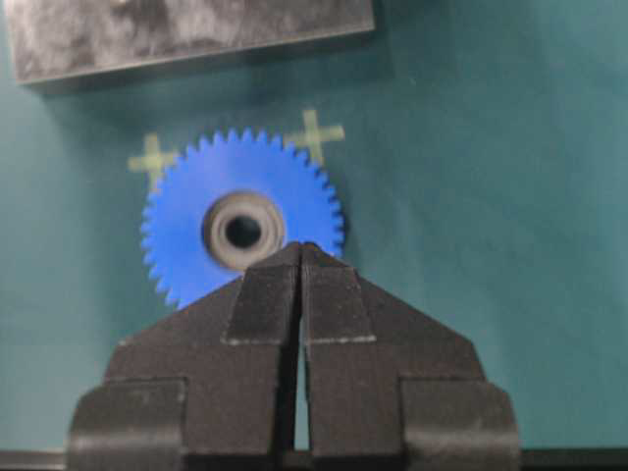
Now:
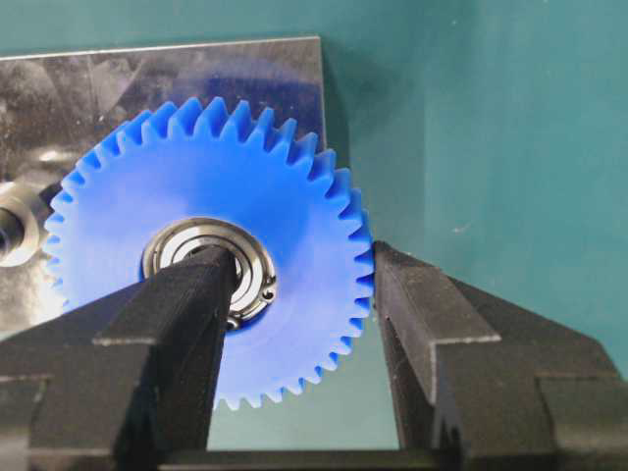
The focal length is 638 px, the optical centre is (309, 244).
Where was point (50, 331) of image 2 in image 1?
on the gripper
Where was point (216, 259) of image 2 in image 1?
moved
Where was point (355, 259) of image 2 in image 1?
moved
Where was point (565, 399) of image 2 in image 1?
on the gripper
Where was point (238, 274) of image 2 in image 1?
moved
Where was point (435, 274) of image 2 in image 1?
on the gripper
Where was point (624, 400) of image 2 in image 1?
on the gripper
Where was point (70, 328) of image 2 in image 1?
on the gripper
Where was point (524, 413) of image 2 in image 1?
on the gripper
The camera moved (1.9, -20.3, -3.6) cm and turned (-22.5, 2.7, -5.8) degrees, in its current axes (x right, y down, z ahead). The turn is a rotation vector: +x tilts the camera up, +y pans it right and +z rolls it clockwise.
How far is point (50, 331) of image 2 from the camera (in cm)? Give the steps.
Same point in image 1: it moves with the camera, so can't triangulate
Depth ≈ 9.3 cm
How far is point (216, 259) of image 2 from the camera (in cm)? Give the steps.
Same point in image 1: it moved, so can't triangulate
Depth ≈ 13.7 cm
